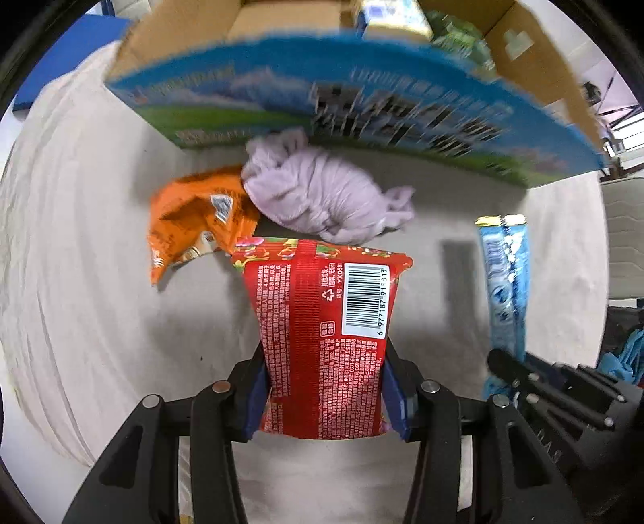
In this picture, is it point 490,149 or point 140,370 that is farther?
point 140,370

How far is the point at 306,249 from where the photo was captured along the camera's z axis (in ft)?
0.321

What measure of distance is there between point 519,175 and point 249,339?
26.3 cm

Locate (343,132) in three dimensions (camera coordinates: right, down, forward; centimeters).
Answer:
(1.3, -9.5, 14.6)

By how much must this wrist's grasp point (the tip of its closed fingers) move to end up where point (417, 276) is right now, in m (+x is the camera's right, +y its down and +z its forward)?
(0.067, -0.033, 0.039)

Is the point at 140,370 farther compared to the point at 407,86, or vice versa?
the point at 140,370

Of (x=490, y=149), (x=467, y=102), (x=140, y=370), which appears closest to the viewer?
(x=467, y=102)

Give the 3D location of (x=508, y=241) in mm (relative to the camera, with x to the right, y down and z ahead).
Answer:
(121, -21, 129)

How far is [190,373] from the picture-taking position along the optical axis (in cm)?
15.9

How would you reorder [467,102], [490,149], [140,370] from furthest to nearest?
[140,370]
[490,149]
[467,102]

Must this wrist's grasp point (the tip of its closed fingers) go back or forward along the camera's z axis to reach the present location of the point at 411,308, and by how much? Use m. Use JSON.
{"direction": "forward", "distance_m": 0.039}

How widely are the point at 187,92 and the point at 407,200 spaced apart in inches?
6.30

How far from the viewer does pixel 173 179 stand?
158mm

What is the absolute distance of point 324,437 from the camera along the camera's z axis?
0.298 ft

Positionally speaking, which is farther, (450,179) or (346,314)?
(450,179)

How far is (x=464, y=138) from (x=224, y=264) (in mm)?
185

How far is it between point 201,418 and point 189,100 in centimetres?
14.9

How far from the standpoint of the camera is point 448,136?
12.8cm

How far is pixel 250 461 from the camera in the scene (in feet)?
0.529

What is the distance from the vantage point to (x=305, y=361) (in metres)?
0.090

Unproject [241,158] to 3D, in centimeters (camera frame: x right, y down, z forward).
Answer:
(-6.3, -8.7, 16.3)

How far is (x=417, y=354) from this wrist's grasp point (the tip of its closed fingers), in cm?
8.5

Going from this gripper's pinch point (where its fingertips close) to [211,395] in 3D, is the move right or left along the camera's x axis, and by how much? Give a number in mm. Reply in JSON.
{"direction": "left", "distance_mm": 36}

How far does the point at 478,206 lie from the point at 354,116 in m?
0.128

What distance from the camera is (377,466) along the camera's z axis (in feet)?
0.550

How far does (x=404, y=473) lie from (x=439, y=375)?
0.111 meters

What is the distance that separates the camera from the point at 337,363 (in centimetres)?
9.1
